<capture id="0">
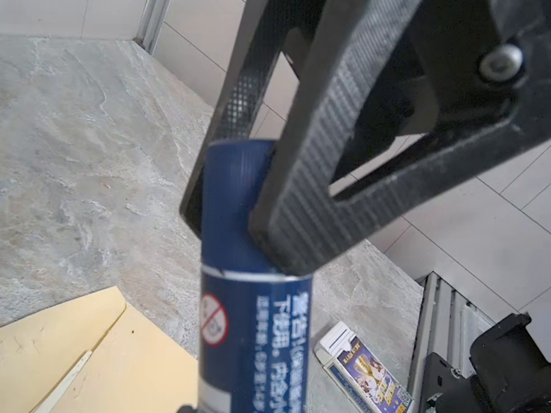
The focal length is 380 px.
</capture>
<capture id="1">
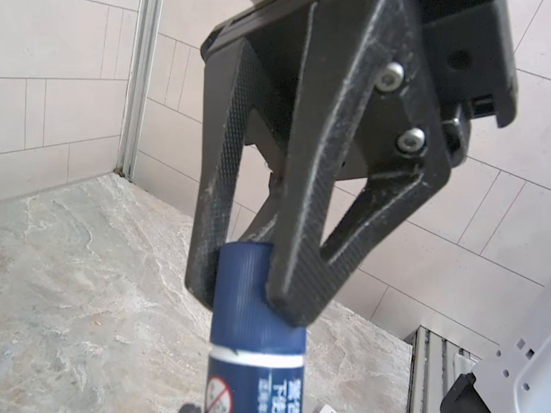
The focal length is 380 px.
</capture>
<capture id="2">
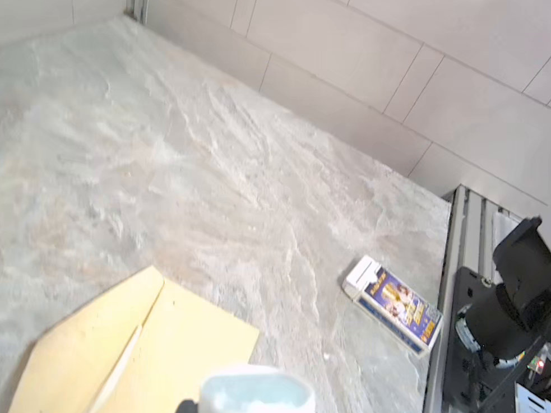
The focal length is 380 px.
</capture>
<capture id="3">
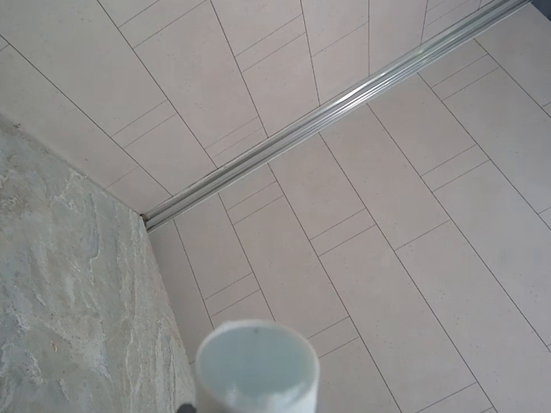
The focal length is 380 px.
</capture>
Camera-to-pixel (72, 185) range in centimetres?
roughly 57.4 cm

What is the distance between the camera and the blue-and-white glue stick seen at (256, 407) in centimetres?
roughly 6.3 cm

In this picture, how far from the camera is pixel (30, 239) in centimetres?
roughly 42.0 cm

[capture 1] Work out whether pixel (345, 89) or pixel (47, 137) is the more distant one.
pixel (47, 137)

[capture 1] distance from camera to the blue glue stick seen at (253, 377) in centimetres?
roughly 8.4 cm

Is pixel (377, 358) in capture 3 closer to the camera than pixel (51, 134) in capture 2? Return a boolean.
false

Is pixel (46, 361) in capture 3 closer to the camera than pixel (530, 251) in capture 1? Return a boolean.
true

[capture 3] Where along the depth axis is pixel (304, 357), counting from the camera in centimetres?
roughly 7.0 cm

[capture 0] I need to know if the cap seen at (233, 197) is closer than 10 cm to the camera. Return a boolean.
true

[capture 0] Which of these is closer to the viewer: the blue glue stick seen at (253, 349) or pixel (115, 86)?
the blue glue stick seen at (253, 349)

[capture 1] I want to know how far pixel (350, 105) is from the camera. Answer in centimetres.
roughly 9.4 cm

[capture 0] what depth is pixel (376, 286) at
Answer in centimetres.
roughly 58.5 cm

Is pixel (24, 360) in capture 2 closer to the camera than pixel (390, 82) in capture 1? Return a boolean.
false

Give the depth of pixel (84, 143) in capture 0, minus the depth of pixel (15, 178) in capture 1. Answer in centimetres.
-20.2 cm

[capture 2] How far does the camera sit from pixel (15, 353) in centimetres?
roughly 28.3 cm

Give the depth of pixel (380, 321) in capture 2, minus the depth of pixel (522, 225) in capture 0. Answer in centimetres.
-21.0 cm

